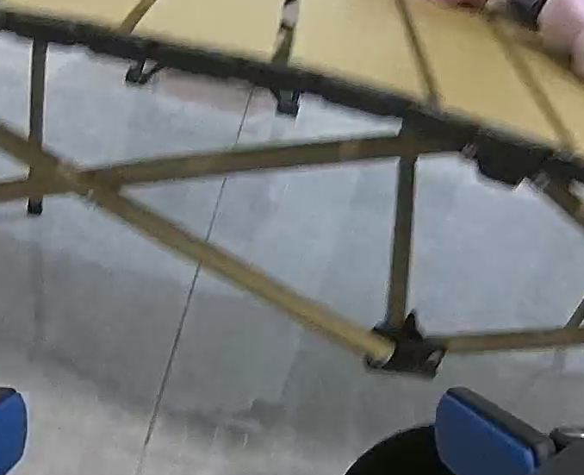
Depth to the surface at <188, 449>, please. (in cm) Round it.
66
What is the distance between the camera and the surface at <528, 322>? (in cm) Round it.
97
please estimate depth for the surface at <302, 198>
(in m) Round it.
1.07
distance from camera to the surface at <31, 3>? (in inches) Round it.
9
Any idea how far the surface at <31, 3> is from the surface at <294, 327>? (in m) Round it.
0.65
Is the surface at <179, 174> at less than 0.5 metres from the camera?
Yes
